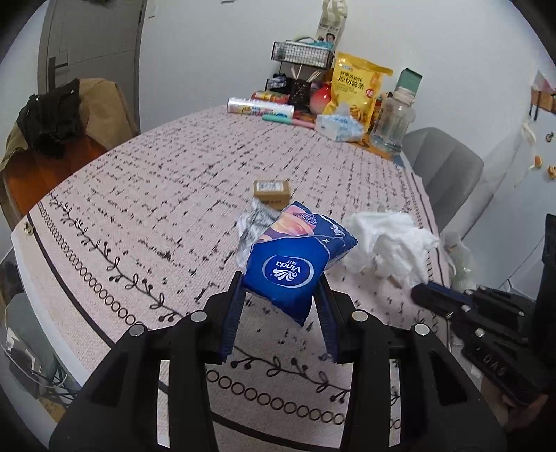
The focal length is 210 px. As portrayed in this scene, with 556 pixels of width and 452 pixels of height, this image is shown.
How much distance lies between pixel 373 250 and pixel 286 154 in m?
0.322

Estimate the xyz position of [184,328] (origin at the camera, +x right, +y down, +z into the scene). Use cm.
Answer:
(-3.6, 4.1, 6.9)

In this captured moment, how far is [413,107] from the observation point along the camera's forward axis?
2.529 feet

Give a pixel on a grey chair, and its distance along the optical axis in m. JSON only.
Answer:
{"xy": [441, 170], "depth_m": 0.716}

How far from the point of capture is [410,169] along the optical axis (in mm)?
576

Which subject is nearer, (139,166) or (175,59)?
(139,166)

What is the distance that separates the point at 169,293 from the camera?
0.172m

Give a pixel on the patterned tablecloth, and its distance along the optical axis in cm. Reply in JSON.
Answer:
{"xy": [139, 209], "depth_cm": 24.0}

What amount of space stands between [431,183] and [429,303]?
35.29 inches

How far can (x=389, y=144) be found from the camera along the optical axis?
59.2cm

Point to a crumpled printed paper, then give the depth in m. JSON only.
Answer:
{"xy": [255, 223], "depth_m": 0.191}

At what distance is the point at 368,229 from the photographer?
15.1 cm

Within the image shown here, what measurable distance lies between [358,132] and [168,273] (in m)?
0.620

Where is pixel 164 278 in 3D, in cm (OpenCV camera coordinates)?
(-11.0, 5.4, 18.2)

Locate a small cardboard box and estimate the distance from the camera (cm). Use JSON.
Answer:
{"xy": [272, 190], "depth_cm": 27.0}

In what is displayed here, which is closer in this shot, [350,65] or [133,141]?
[133,141]

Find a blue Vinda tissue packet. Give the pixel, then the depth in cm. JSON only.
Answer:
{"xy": [295, 264], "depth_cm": 10.7}

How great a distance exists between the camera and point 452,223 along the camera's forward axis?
39.32 inches

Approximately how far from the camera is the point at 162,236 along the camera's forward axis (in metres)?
0.218

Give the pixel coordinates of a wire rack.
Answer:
(301, 56)

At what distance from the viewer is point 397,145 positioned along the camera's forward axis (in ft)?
1.947

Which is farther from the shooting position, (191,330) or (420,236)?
(420,236)

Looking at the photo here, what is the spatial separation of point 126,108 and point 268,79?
0.641m
